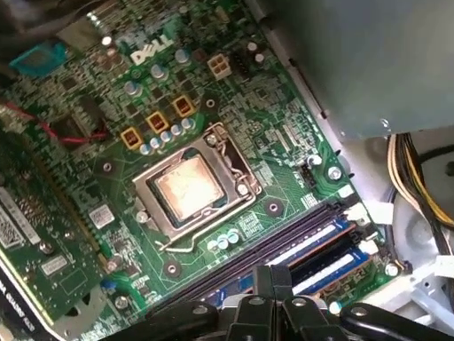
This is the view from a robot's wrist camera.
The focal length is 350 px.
the CPU socket width: 6.7 cm.
the motherboard depth (from camera): 21.5 cm.
lens-to-CPU socket distance: 21.3 cm.
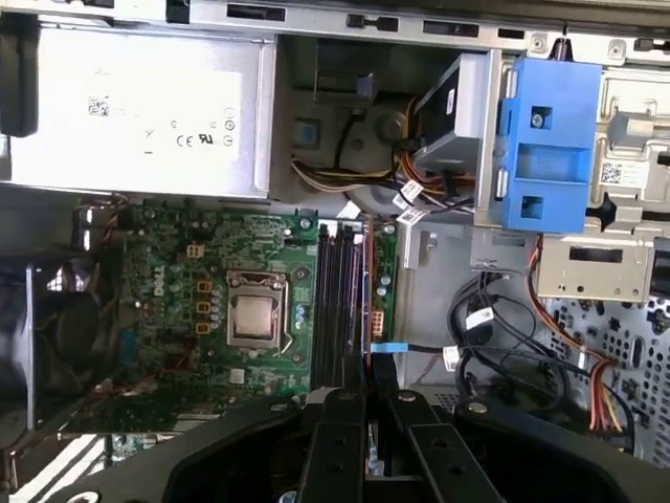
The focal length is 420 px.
the blue drive cage width: 4.2 cm.
the blue drive cage depth (from camera): 20.2 cm.
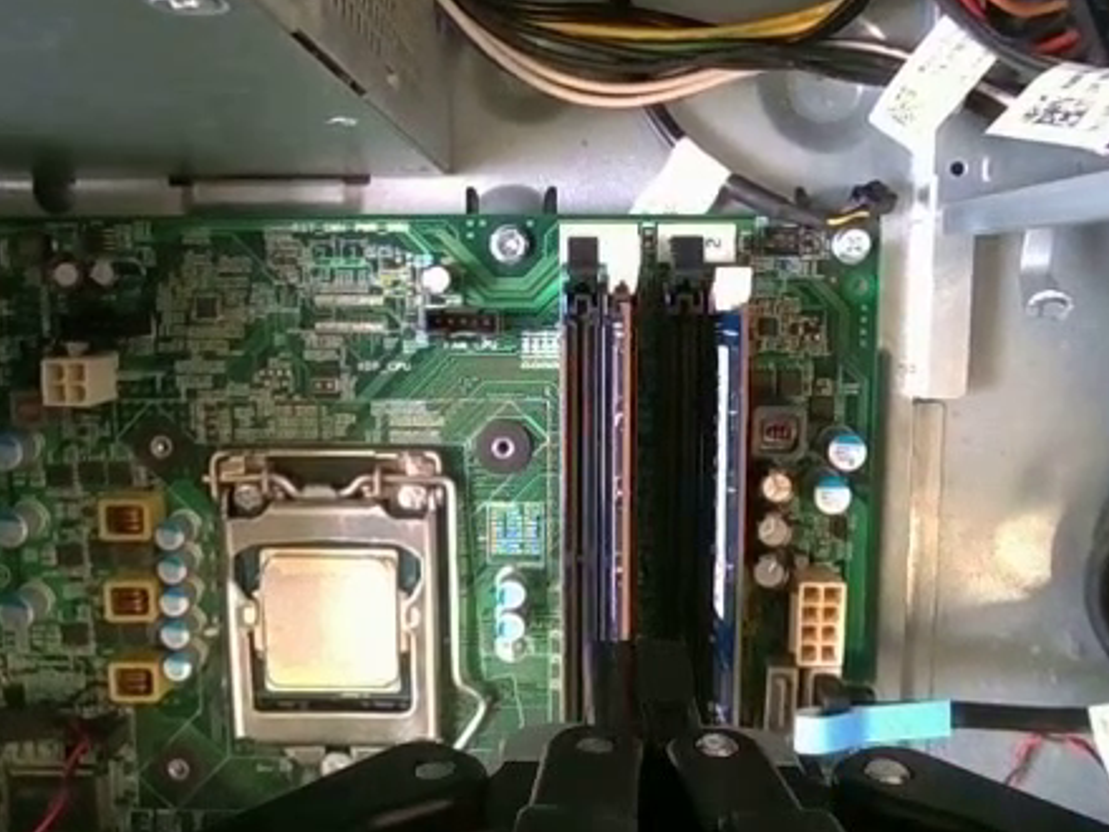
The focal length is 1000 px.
the motherboard depth (from camera): 21.7 cm.
